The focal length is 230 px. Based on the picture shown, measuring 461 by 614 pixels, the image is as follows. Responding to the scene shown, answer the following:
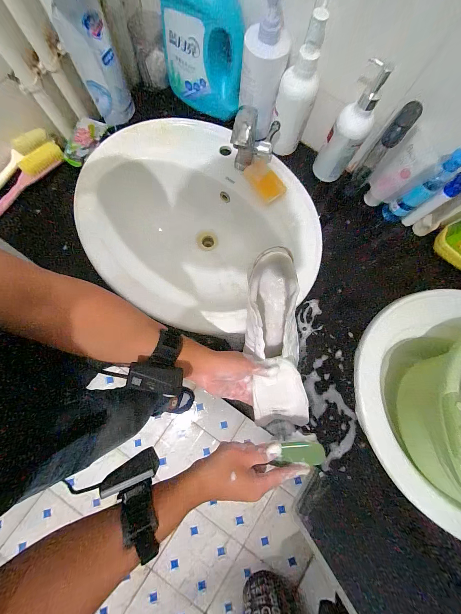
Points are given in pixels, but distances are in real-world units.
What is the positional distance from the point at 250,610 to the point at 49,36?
1.74 metres

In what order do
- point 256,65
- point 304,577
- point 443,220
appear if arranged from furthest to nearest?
point 304,577 → point 443,220 → point 256,65

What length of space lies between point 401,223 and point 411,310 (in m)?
0.20

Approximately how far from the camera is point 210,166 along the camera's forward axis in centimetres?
51.2

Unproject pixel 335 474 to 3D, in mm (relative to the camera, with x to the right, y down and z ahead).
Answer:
(467, 746, 1029)

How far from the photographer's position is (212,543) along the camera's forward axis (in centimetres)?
102.8

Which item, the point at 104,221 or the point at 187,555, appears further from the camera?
the point at 187,555

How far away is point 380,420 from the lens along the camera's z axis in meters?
0.44

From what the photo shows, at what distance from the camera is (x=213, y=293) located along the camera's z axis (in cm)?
56.7

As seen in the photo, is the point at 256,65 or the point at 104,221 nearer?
the point at 256,65

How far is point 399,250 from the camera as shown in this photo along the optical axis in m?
0.51

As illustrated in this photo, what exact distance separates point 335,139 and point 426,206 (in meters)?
0.23

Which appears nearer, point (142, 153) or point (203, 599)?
point (142, 153)

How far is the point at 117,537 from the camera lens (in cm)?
26.0

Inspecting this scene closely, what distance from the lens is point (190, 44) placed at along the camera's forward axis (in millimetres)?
423

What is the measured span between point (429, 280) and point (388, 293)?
0.09 m

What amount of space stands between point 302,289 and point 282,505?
1108 millimetres

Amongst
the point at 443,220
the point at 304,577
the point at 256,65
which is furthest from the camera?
the point at 304,577

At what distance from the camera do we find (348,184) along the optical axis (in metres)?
0.50

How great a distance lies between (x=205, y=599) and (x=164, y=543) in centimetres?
27.1

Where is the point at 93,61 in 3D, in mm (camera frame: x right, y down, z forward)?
(-251, -449, 423)

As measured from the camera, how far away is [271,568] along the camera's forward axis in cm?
98.3

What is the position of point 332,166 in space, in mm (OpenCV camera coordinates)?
(214, -294, 484)
